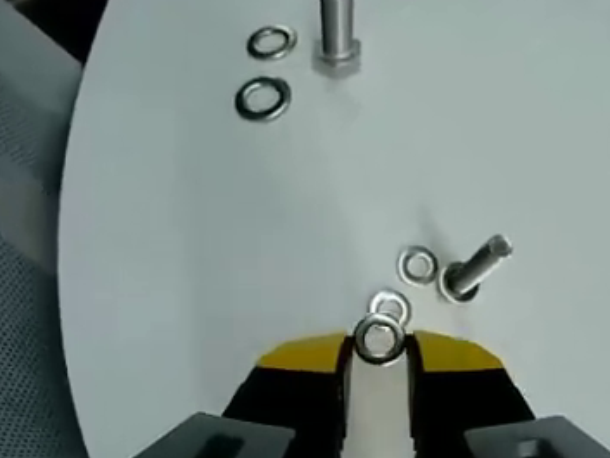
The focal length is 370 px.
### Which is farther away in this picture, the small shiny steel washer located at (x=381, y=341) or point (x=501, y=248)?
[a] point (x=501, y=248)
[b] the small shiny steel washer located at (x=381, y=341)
[b]

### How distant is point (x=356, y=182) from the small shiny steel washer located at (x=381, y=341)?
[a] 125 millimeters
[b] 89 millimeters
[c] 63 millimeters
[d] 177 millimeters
[b]

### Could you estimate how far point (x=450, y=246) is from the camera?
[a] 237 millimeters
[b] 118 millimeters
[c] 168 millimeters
[c]

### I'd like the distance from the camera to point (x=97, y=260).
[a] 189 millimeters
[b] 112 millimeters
[a]

